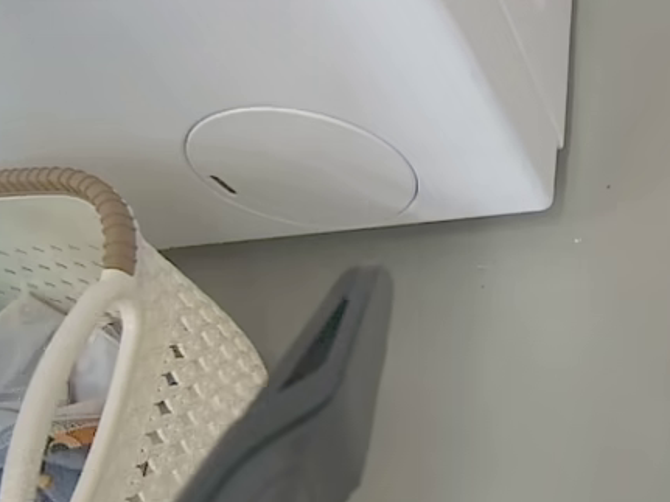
How far is the basket located at column 191, row 364 from where the picture was taken? Roughly is fine.
=> Around 348 millimetres
The spot at column 139, row 372 and the round cap located at column 300, row 165: which is further from the camera?
=> The round cap located at column 300, row 165
In terms of depth, which comes first from the camera: the spot at column 268, row 460 or the spot at column 656, row 229?
=> The spot at column 268, row 460
Which one is closer up, the spot at column 58, row 195 or the spot at column 123, row 285?
=> The spot at column 123, row 285
What is the distance between the camera and the spot at column 496, row 442? Roughly is fine.
=> Around 352 millimetres
Tell me how far it is between the basket located at column 191, row 364 and the spot at column 268, row 460. Roughly is fine.
=> Around 277 millimetres
is the spot at column 479, row 179 further away than 240 millimetres from cam
Yes or no?
=> Yes
